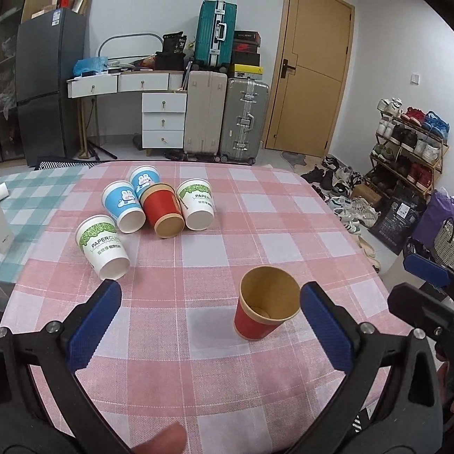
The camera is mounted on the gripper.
Seen from the camera, the green-print white cup at [195, 192] lies at a depth of 44.2 cm.
The physical width of the red paper cup at [160, 204] comes out to 6.9 cm.
The distance separating the red paper cup at [160, 204] and the green-print white cup at [195, 192] is roughly 7.8 cm.
